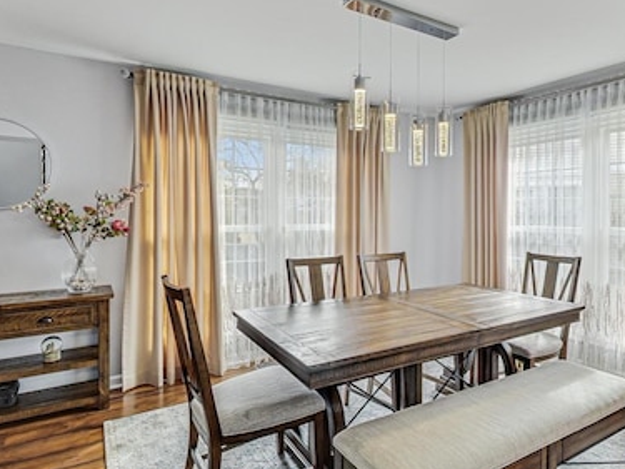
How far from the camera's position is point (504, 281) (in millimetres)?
3818

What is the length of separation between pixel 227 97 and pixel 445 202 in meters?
2.45

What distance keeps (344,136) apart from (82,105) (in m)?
2.08

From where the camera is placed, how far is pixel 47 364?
3.06 m

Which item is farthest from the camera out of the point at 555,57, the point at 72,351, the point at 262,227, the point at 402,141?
the point at 402,141

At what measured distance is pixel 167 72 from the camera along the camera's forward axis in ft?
11.4

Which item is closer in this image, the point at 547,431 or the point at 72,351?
the point at 547,431

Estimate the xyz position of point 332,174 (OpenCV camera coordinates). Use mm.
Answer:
(221, -569, 4163)

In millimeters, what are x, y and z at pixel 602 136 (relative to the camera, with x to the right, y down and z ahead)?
(2221, -752, 3076)

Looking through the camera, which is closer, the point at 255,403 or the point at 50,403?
the point at 255,403

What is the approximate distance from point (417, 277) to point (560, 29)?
296 cm

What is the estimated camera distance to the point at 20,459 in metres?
2.60

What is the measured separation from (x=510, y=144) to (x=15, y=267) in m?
3.96

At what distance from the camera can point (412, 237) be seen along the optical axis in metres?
4.75

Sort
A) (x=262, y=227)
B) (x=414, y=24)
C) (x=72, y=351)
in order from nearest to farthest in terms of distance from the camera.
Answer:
1. (x=414, y=24)
2. (x=72, y=351)
3. (x=262, y=227)

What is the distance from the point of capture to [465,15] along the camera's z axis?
227 cm

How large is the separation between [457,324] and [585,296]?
1.84 metres

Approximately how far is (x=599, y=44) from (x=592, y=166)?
97cm

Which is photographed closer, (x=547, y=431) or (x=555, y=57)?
(x=547, y=431)

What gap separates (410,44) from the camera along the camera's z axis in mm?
2735

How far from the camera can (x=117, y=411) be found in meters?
3.14

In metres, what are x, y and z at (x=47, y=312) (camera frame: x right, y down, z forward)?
(-1.63, 0.49, 3.02)

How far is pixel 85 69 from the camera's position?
11.1 feet
